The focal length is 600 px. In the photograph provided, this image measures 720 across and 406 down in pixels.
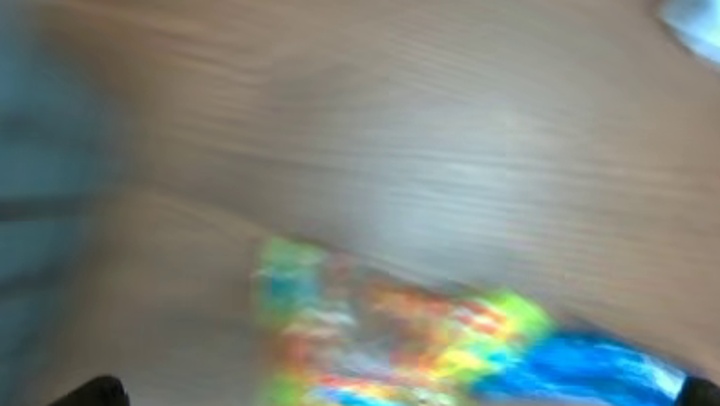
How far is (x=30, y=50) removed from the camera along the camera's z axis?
40.2 centimetres

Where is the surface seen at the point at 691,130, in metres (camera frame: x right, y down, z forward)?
(0.245, -0.053, 0.423)

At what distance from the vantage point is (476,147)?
1.366ft

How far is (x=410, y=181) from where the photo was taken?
0.414m

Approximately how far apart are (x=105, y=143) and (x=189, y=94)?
0.065 metres

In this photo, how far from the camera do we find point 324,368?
1.252 feet

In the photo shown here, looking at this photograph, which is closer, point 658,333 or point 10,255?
point 10,255

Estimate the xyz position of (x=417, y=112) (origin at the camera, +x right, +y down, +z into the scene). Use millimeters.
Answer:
(41, -63, 414)

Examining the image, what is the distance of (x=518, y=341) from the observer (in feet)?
1.307

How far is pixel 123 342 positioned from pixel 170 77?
181 millimetres

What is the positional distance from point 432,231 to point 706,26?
249 millimetres

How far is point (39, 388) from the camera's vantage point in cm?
40.4

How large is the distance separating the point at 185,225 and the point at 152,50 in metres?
0.120

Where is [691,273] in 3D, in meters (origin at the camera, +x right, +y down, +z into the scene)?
(0.245, 0.052, 0.424)

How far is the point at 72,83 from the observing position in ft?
1.324

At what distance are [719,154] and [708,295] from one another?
0.344 feet

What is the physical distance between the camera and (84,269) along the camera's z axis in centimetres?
40.5

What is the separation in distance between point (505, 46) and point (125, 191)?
0.921ft

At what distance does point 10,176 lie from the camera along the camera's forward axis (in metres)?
0.392
